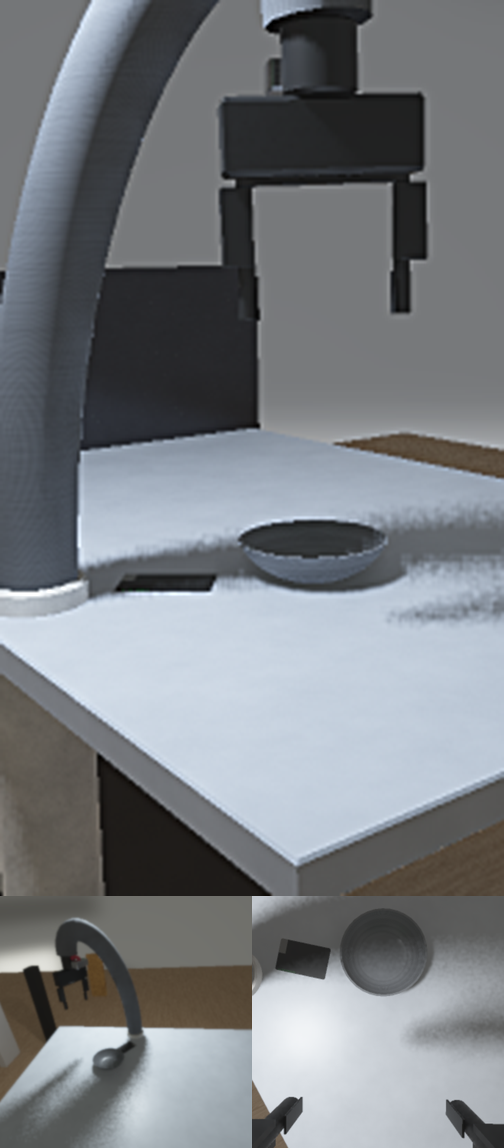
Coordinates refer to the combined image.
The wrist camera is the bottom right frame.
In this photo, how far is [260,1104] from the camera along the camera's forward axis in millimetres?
1323

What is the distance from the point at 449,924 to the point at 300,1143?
45.2 centimetres

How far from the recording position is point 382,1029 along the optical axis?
1.335ft

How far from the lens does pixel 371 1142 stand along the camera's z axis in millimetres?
415

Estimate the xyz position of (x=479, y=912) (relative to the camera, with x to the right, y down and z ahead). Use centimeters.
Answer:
(17.2, -18.5, 40.4)

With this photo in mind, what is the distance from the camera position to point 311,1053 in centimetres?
40.5

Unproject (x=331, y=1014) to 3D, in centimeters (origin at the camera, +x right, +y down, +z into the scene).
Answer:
(-7.9, -1.4, 40.3)

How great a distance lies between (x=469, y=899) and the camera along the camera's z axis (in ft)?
1.320

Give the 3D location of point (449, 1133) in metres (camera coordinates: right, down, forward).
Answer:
(0.122, 0.191, 0.418)

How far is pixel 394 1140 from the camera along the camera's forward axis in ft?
1.363

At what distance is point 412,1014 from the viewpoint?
40.7 centimetres

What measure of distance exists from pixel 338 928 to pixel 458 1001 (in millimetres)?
238

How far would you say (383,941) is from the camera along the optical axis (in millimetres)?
397

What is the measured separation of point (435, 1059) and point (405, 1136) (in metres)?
0.142

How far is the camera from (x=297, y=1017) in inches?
15.82
